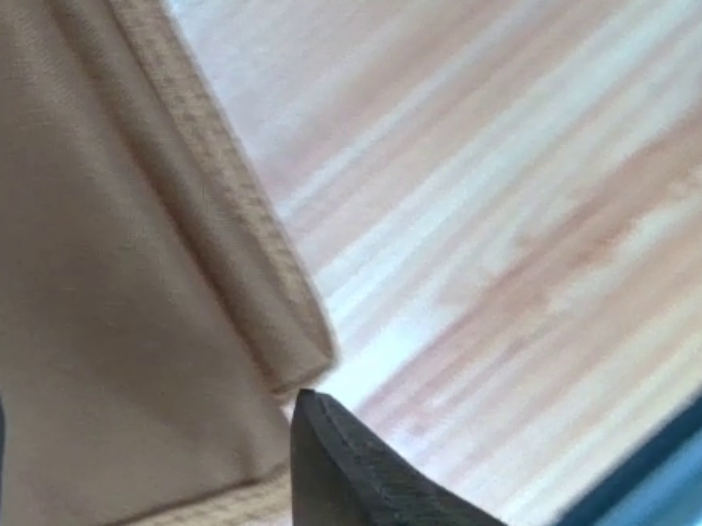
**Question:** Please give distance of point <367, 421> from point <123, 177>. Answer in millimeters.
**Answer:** 80

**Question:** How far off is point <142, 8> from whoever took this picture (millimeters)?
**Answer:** 164

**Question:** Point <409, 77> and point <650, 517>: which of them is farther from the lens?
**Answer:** point <650, 517>

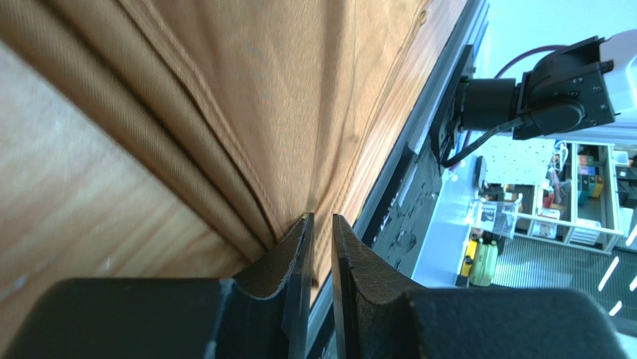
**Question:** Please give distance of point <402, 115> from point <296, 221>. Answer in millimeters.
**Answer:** 151

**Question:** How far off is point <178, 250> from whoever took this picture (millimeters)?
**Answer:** 96

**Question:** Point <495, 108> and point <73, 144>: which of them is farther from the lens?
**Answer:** point <495, 108>

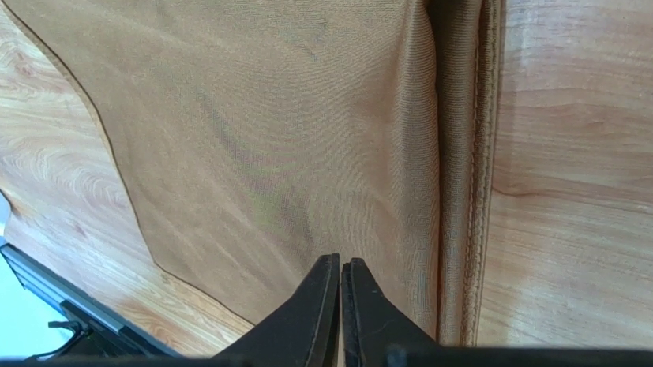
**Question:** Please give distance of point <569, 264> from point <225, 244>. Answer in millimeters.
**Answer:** 197

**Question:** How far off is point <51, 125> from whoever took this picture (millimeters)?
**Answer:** 378

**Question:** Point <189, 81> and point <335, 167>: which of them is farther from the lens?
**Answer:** point <189, 81>

